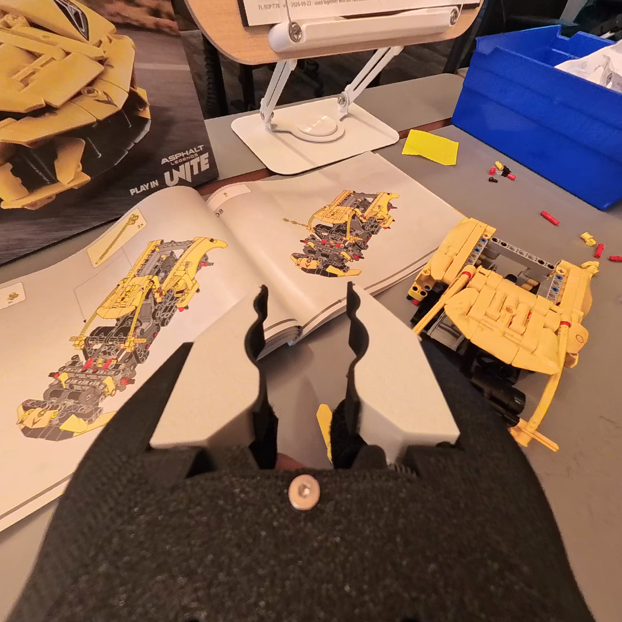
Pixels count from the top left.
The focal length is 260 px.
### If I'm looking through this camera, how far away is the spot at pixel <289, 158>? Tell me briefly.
Maybe 14.0 inches.

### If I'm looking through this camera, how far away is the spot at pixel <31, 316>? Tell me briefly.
Maybe 8.4 inches.

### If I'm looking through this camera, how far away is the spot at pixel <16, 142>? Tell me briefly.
Maybe 7.8 inches.

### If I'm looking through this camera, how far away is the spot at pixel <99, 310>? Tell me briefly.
Maybe 8.4 inches.

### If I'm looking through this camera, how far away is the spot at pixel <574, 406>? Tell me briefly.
Maybe 8.0 inches.

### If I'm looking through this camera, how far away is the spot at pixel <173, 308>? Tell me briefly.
Maybe 7.7 inches.

